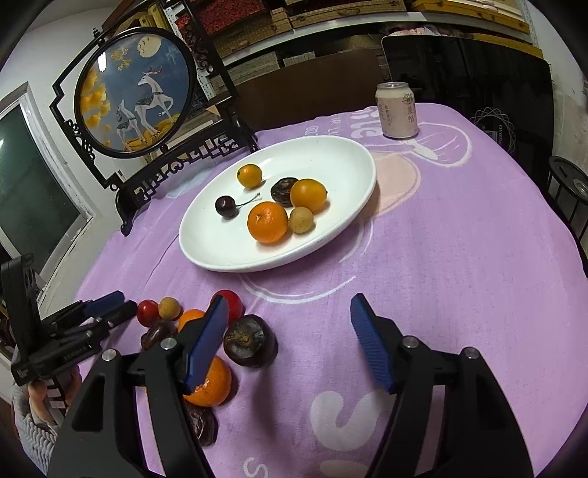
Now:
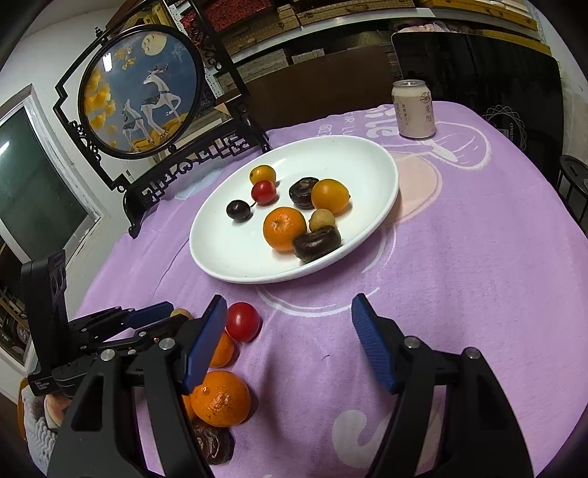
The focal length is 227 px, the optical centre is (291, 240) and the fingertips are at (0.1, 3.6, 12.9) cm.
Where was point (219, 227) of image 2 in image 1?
[207, 222]
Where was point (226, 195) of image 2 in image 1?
[215, 192]
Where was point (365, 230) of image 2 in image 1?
[341, 221]
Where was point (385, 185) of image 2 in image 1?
[363, 181]
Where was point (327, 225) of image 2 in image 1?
[307, 222]
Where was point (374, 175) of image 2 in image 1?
[353, 172]
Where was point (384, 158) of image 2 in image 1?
[364, 156]
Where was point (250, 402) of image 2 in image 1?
[231, 384]
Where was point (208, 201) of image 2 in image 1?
[197, 199]
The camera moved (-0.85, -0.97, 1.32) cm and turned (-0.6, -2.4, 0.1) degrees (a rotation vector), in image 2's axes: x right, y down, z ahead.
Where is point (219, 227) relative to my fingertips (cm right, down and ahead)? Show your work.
Same point in image 1: (207, 222)
Lens distortion: small
Without the rotation = (207, 222) rotated by (0.6, 2.4, -0.1) degrees = (218, 220)
Disparity in y = 220 - 227 = -7 px, too small to triangulate
Depth ≈ 29.4 cm
Right of the camera ≈ -9.6 cm
Down from the camera ≈ -1.8 cm
Offset = (right, down, depth) - fingertips = (-9.6, -1.8, 29.4) - (0.1, 3.6, 12.9) = (-9.7, -5.4, 16.5) cm
Would the fingertips close on that exact spot? no
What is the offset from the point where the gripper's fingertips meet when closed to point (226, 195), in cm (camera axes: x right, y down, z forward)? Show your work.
Same point in image 1: (215, 192)
Lens distortion: small
Without the rotation = (215, 192) rotated by (0.6, 2.4, -0.1) degrees = (225, 190)
Disparity in y = 190 - 195 = -5 px, too small to triangulate
Depth ≈ 32.9 cm
Right of the camera ≈ -9.7 cm
Down from the camera ≈ -6.8 cm
Offset = (right, down, depth) - fingertips = (-9.7, -6.8, 32.9) - (0.1, 3.6, 12.9) = (-9.8, -10.4, 20.0) cm
Would the fingertips close on that exact spot? no
